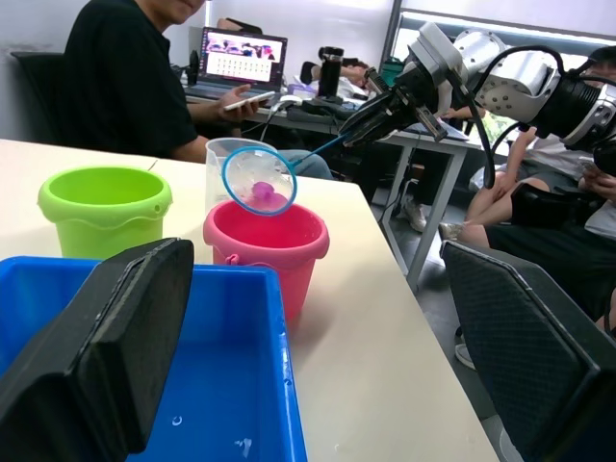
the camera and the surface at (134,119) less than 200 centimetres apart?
Yes
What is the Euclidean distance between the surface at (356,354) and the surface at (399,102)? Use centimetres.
It's about 25.4 centimetres.
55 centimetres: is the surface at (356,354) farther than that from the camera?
No
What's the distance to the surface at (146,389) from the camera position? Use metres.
About 0.070 metres from the camera.
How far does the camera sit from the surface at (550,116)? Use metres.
It's roughly 0.395 metres from the lens.
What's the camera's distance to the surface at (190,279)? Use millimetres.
The depth is 100 millimetres.
